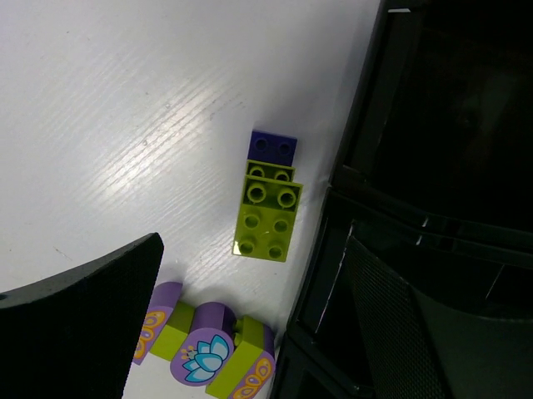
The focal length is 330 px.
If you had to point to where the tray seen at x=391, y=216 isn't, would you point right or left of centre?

Left.

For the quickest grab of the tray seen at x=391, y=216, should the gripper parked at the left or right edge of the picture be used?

Right.

